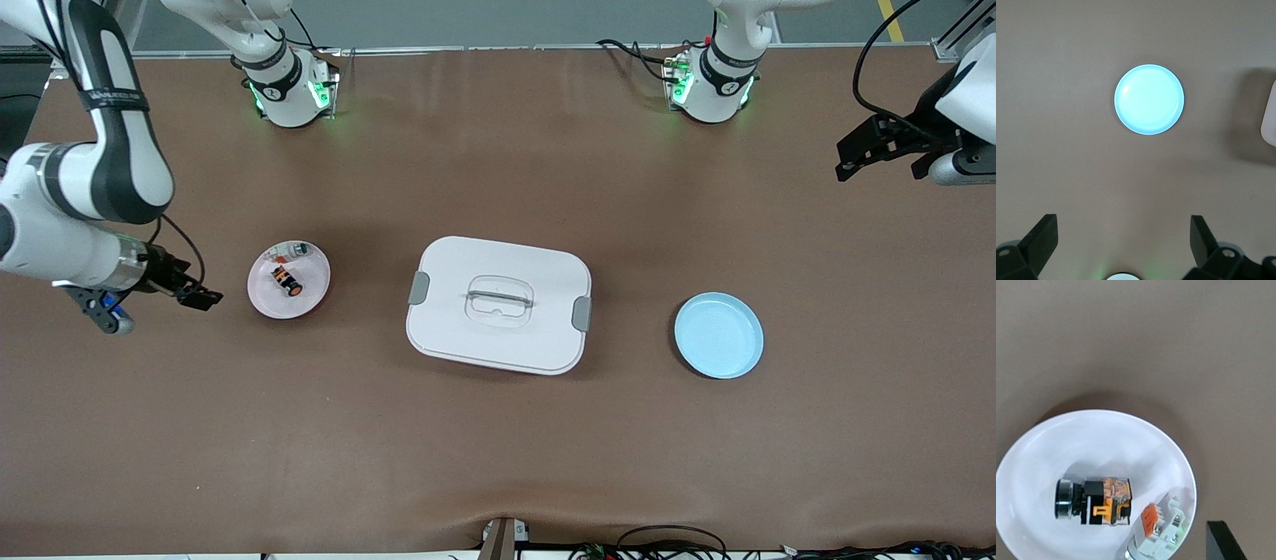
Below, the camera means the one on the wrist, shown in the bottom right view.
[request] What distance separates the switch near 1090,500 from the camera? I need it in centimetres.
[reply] About 32.5 centimetres
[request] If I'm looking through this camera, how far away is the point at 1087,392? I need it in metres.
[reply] About 0.329 metres
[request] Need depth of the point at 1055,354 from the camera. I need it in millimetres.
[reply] About 314 millimetres
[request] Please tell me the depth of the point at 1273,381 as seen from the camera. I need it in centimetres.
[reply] About 34.1 centimetres
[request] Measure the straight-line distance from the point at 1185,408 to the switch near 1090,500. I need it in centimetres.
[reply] About 11.6 centimetres
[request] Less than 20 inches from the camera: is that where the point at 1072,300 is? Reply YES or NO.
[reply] YES
